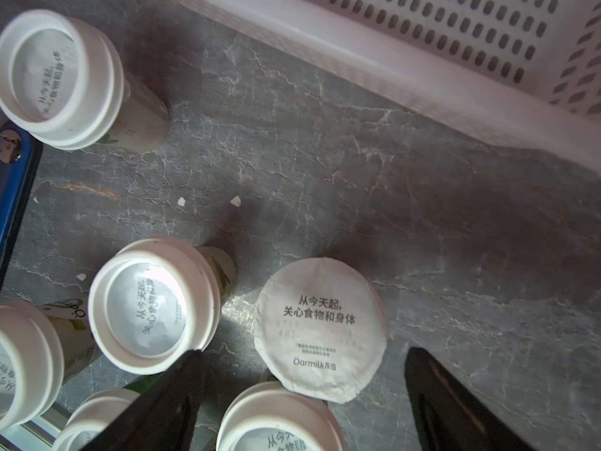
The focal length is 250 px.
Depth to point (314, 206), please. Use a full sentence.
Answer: Looking through the camera, point (314, 206) is about 20.3 cm away.
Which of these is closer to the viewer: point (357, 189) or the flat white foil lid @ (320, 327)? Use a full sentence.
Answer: Between point (357, 189) and the flat white foil lid @ (320, 327), the one more in the foreground is the flat white foil lid @ (320, 327).
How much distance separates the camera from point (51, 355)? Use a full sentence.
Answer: In camera coordinates, point (51, 355) has a depth of 15.8 cm.
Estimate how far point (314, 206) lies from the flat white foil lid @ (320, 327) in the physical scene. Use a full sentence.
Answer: The estimated distance from point (314, 206) to the flat white foil lid @ (320, 327) is 9.1 cm.
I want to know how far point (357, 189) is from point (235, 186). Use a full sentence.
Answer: Going straight from point (357, 189) to point (235, 186) covers 10.0 cm.
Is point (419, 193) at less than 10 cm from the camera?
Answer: No
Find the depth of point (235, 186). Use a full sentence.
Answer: The picture puts point (235, 186) at a depth of 21.0 cm.
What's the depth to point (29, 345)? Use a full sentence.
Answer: By my estimate, point (29, 345) is 15.2 cm from the camera.
